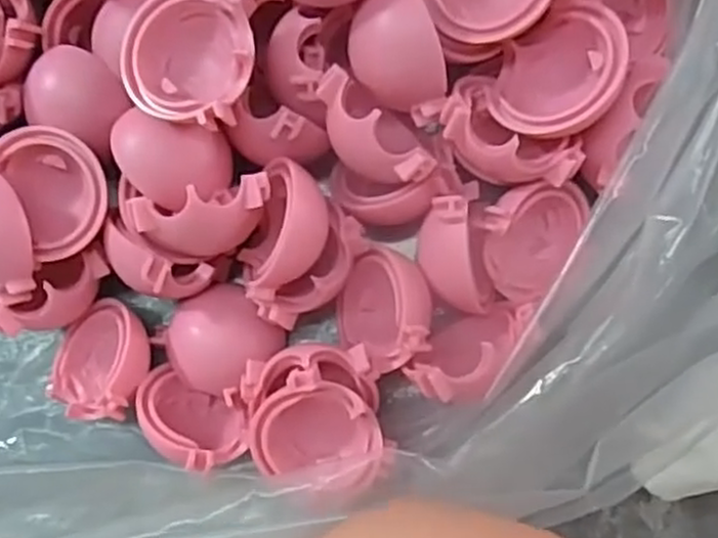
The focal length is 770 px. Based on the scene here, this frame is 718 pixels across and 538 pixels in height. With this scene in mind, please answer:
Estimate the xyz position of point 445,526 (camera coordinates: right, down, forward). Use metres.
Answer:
(0.014, 0.043, 0.126)

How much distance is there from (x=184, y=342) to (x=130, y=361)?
0.01 m

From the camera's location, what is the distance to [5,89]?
18.2 centimetres

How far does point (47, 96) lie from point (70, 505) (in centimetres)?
9.8

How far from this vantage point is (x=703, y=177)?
17.1 centimetres

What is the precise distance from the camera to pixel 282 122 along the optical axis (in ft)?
0.56

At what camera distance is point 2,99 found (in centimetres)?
18.2

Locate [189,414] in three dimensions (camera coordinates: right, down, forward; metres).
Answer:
(-0.042, 0.036, 0.187)

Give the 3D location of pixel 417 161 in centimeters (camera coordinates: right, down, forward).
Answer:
(1.2, -2.3, 16.5)

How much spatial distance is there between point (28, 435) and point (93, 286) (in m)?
0.04

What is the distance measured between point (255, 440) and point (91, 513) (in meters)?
0.04

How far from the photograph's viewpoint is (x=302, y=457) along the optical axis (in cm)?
18.0

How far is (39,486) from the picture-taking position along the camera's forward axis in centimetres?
18.2

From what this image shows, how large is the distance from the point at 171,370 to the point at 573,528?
105mm

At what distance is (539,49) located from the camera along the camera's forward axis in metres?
0.18

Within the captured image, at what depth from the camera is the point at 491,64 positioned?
18.1cm

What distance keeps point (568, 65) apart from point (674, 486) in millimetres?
98

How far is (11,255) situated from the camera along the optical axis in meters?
0.17
